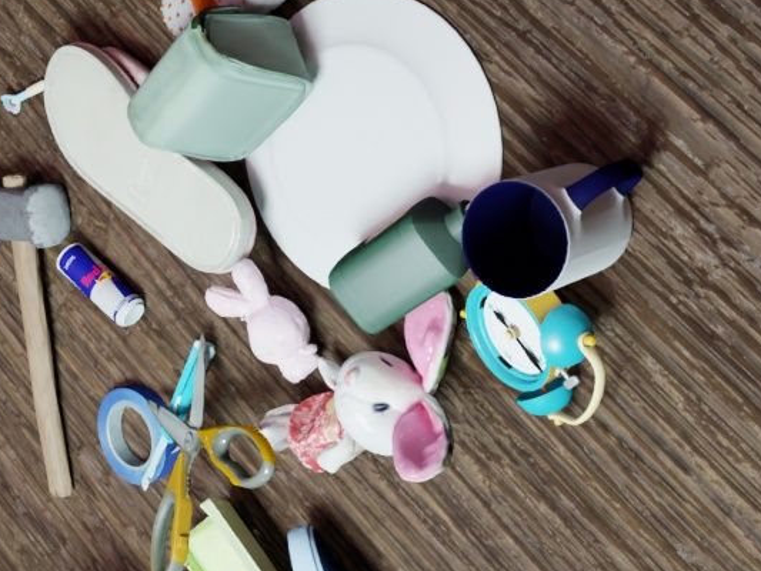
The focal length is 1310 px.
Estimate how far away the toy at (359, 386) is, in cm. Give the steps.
Opposite edges: (260, 425), (449, 426)
True size across the view: about 14.7 cm
Apparent size = sqrt((449 - 260)^2 + (426 - 425)^2) = 189 px
Distance from the camera = focal length * true size / apparent size = 1310 * 14.7 / 189 = 101.9 cm
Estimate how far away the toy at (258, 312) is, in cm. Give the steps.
Opposite edges: (230, 270), (319, 366)
True size across the view: about 10.7 cm
Apparent size = sqrt((319 - 230)^2 + (366 - 270)^2) = 131 px
Distance from the camera = focal length * true size / apparent size = 1310 * 10.7 / 131 = 107.0 cm
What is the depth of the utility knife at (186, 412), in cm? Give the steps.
Opposite edges: (197, 339), (172, 467)
True size across the view: about 11.9 cm
Apparent size = sqrt((197 - 172)^2 + (467 - 339)^2) = 130 px
Distance from the camera = focal length * true size / apparent size = 1310 * 11.9 / 130 = 119.9 cm
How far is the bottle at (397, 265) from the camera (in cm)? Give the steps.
Opposite edges: (336, 301), (463, 209)
True size across the view: about 11.4 cm
Apparent size = sqrt((463 - 336)^2 + (301 - 209)^2) = 157 px
Distance from the camera = focal length * true size / apparent size = 1310 * 11.4 / 157 = 95.1 cm
